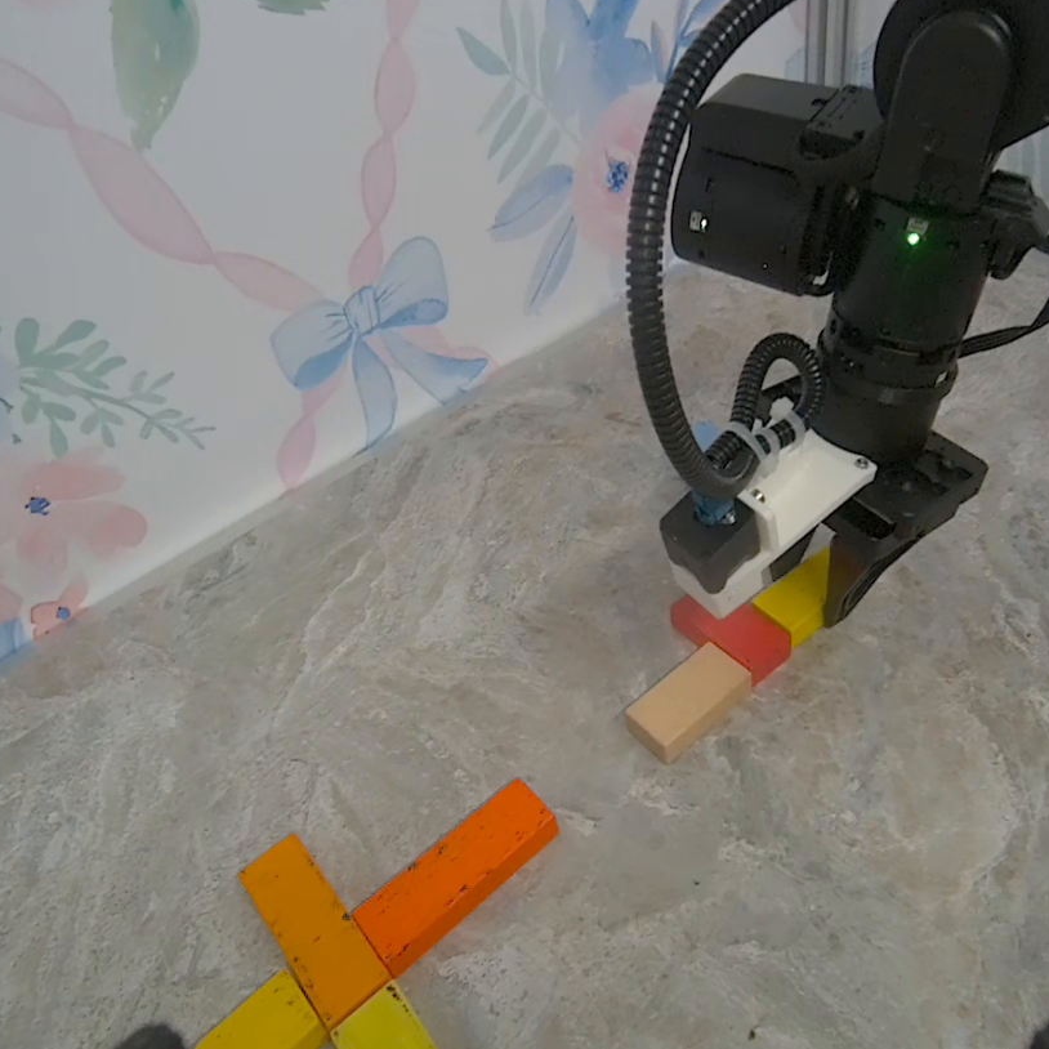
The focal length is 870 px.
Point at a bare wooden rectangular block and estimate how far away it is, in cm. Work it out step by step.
Location: (684, 705)
Edges: (642, 742), (737, 661)
Apparent size = √((737 - 642)² + (742 - 661)²) = 125 px
Real size ≈ 6.2 cm
Depth = focal length · real size / apparent size = 870 · 6.2 / 125 = 43.2 cm
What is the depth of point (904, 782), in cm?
39.1
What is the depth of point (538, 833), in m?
0.379
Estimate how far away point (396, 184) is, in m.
0.597
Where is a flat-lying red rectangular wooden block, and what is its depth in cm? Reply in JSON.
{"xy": [504, 834], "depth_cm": 37.9}
